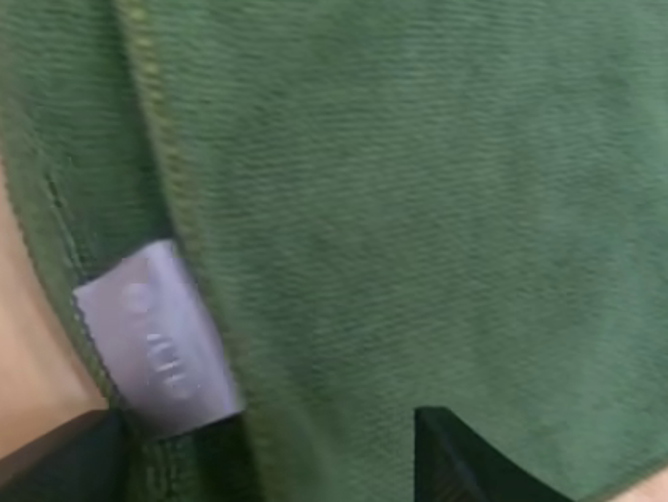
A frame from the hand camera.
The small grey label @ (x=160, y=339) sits 12.1cm from the camera.
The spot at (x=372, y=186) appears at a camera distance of 15.3cm.
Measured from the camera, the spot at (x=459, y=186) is 16.5cm away.
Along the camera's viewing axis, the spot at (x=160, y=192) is 13.1cm out.
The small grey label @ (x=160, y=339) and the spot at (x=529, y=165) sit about 11.4cm from each other.
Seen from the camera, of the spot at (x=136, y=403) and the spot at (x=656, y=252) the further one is the spot at (x=656, y=252).
